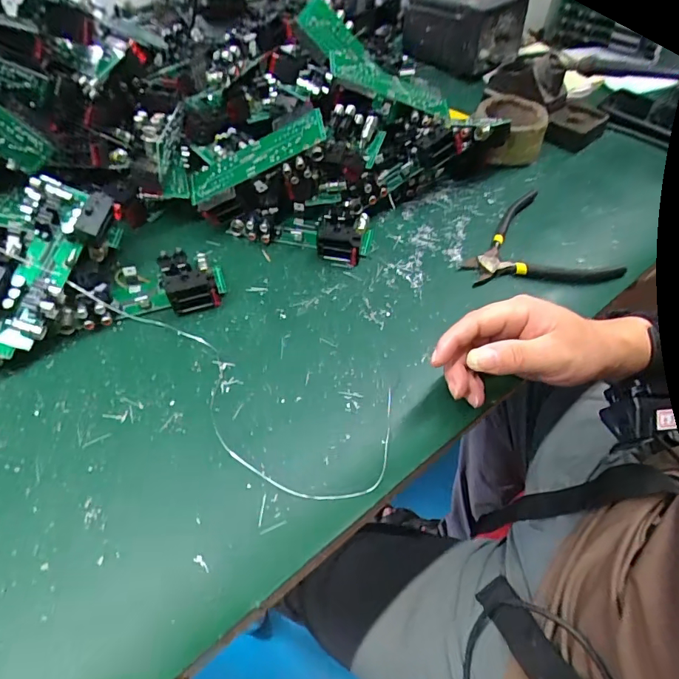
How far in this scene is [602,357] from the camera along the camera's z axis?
323 millimetres

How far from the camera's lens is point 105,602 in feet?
0.913

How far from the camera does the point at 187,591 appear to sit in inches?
11.06

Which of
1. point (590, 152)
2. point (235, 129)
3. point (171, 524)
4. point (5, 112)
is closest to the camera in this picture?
point (171, 524)

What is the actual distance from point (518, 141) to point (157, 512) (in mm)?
517

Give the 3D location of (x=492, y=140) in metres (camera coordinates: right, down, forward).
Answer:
(0.166, -0.216, 0.507)

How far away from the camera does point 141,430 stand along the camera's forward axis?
345 mm

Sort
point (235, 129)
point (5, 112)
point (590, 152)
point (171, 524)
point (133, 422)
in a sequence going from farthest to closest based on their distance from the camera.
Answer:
point (590, 152)
point (235, 129)
point (5, 112)
point (133, 422)
point (171, 524)

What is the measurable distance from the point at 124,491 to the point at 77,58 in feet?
1.336

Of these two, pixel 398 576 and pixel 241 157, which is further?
pixel 398 576

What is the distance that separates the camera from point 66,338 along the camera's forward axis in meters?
0.392

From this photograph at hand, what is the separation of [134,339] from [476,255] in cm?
32.5

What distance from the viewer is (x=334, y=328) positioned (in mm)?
404

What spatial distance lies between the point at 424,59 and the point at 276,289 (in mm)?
460

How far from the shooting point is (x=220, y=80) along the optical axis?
0.469m

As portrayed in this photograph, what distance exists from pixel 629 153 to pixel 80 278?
2.009 feet

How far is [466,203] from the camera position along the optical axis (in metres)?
0.512

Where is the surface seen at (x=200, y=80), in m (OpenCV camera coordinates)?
(-0.143, -0.265, 0.478)

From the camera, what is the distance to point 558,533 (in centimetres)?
44.7

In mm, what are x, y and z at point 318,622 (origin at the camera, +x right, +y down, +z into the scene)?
(-23, 310, 512)

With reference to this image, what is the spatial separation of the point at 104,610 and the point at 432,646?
0.296 metres

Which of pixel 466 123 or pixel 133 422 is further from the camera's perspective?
pixel 466 123

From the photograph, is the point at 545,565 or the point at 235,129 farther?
the point at 235,129
